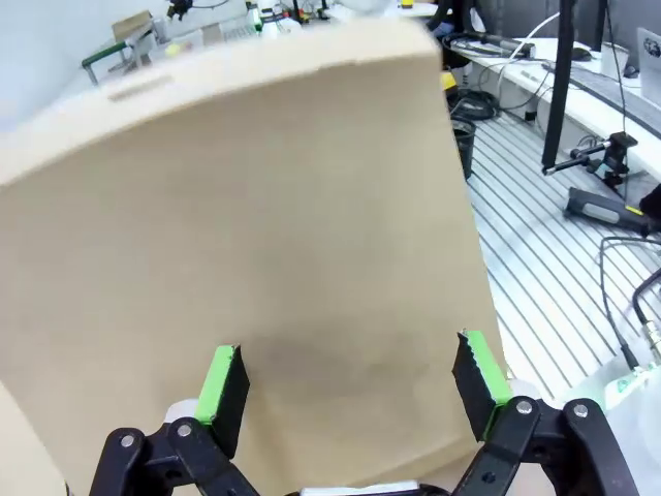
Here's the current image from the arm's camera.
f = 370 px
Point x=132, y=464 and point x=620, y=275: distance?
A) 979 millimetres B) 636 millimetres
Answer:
B)
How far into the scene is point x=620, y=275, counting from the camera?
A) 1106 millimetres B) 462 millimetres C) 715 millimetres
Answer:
B)
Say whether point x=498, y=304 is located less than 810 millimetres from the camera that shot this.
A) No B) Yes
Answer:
B)
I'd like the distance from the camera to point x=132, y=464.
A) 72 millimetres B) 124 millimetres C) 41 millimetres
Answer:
A)
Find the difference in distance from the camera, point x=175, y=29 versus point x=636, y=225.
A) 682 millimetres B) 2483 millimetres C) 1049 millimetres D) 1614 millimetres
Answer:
D)
